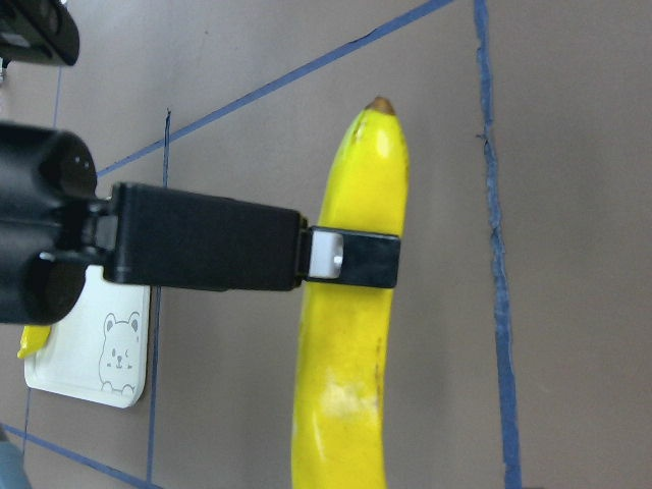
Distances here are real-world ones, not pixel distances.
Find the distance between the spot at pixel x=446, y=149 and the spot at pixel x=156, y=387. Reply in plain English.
From the spot at pixel x=446, y=149 to the spot at pixel x=156, y=387 it is 40.7 centimetres.
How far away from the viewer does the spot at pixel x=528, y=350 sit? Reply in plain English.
The spot at pixel x=528, y=350 appears at a camera distance of 27.1 centimetres.
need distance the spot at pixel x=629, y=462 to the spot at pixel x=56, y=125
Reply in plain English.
The Euclidean distance from the spot at pixel x=629, y=462 to the spot at pixel x=56, y=125 measures 94.9 centimetres.
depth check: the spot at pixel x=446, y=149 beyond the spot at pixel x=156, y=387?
No
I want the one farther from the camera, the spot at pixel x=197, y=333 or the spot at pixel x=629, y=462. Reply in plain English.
Of the spot at pixel x=197, y=333 and the spot at pixel x=629, y=462, the one with the larger depth is the spot at pixel x=197, y=333.
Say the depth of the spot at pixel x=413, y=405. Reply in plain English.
The camera sees the spot at pixel x=413, y=405 at a depth of 31.5 centimetres.
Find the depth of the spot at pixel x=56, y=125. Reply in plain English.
Relative to the camera, the spot at pixel x=56, y=125 sits at a depth of 85.4 centimetres.
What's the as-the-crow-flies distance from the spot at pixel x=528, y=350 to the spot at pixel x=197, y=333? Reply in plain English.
The direct distance between the spot at pixel x=528, y=350 and the spot at pixel x=197, y=333 works out to 33.3 centimetres.
